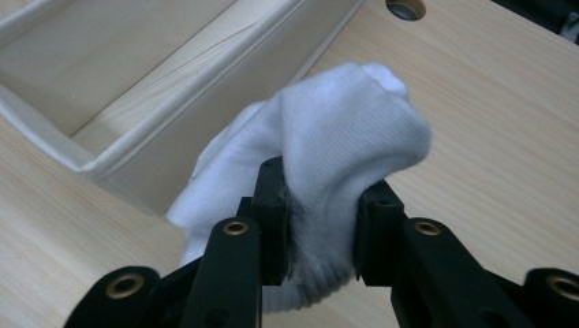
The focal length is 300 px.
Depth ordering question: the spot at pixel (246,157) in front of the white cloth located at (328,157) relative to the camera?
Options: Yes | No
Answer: No
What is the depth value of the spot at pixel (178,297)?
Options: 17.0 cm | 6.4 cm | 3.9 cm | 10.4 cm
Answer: 6.4 cm
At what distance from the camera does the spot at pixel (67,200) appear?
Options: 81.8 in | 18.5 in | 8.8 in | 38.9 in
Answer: 8.8 in
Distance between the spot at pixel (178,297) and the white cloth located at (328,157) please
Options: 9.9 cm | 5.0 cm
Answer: 5.0 cm
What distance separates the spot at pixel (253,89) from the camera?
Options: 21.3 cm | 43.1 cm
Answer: 21.3 cm
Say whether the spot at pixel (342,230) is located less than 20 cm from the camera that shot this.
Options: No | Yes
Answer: Yes
